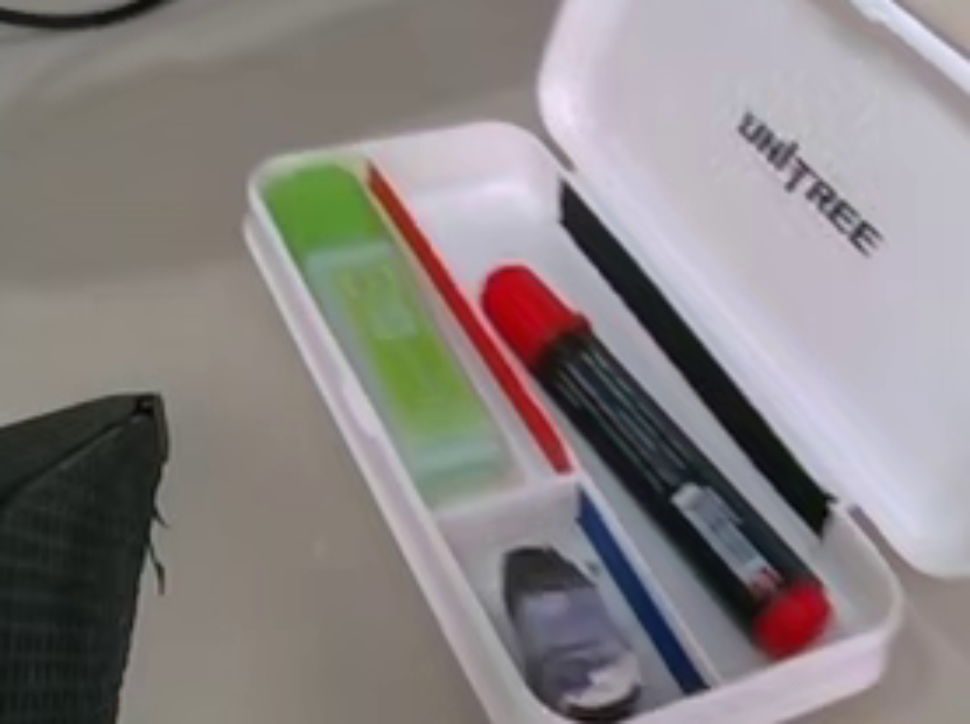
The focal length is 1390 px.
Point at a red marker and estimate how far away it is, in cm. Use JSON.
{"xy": [709, 522], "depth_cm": 30.1}
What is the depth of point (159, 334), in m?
0.360
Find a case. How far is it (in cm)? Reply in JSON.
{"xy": [905, 271], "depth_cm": 30.0}
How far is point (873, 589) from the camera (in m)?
0.300
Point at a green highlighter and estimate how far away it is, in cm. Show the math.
Location: (344, 246)
Edges: (348, 353), (428, 310)
Apparent span = √((428 - 348)² + (353 - 310)²) = 91 px
Physical span ≈ 2.3 cm
Distance from the camera = focal length × physical span / apparent span = 1390 × 2.3 / 91 = 35.1 cm
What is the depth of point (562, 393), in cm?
33.2
